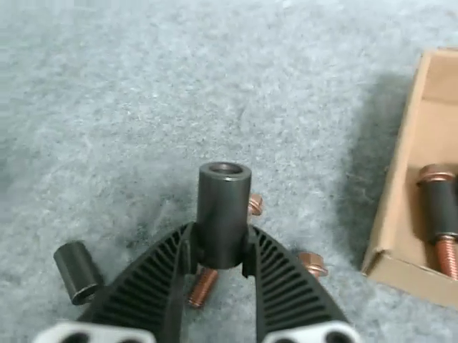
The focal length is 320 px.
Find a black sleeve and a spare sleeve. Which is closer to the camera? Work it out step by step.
Black sleeve: pixel (223, 193), depth ≈ 11.3 cm
Spare sleeve: pixel (77, 271), depth ≈ 18.6 cm
Depths: 11.3 < 18.6
Closer: black sleeve
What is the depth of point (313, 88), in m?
0.26
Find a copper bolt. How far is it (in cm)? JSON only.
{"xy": [203, 286], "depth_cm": 17.9}
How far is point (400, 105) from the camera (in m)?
0.24
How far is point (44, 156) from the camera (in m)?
0.25
